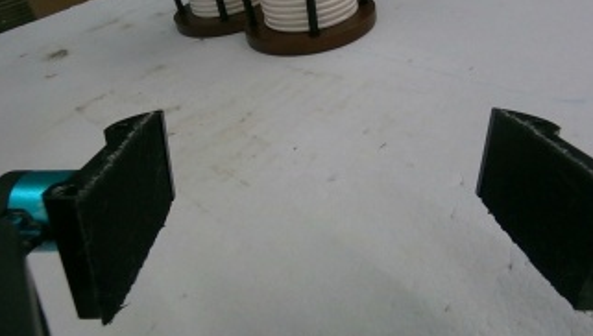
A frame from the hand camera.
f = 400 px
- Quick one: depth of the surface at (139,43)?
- 14.7 in
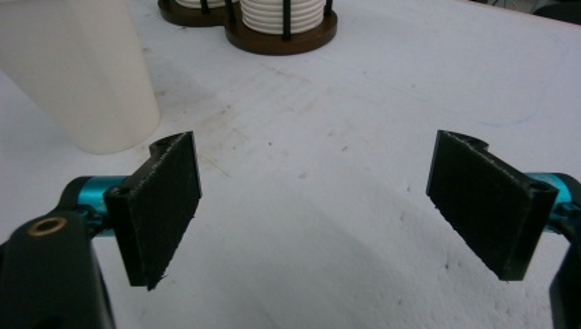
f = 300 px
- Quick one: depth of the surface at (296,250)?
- 5.3 in
